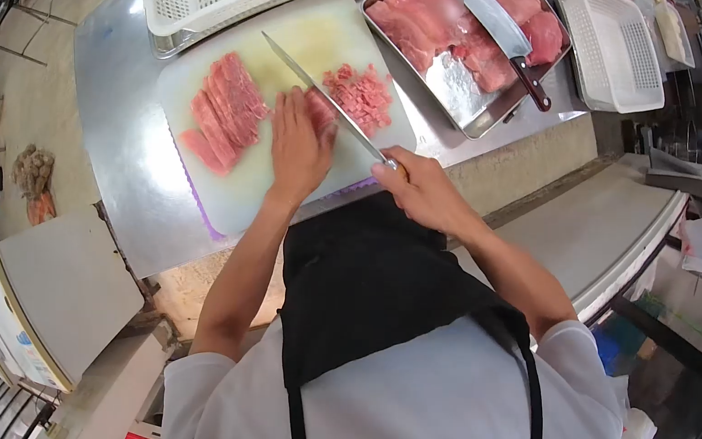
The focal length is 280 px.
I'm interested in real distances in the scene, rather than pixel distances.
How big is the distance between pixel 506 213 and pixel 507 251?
1.21 m

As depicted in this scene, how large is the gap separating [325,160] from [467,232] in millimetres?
221

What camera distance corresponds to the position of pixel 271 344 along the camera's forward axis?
25.1 cm

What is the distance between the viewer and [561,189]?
1238 millimetres

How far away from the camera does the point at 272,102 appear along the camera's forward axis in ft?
1.46

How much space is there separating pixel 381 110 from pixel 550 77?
452mm

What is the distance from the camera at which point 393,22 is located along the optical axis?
38.2 cm

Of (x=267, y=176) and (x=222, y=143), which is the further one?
(x=267, y=176)

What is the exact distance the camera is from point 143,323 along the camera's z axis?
1.26 meters

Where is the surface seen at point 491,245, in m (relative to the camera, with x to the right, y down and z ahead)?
(0.167, 0.033, 0.303)

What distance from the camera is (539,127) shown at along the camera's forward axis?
49.0 cm

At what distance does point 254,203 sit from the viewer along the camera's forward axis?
0.47 metres

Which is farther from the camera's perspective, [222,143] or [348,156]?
[348,156]

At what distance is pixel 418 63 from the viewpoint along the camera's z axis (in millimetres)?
409

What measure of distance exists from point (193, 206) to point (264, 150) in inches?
7.51

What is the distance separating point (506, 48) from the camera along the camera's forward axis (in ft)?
1.26

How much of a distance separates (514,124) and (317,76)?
41.3cm

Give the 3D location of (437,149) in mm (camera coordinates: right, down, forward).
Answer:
(162, -128, 494)

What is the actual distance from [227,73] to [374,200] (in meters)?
0.33

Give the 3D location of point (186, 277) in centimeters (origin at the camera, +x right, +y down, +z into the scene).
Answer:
(-96.0, 36.0, 142.3)
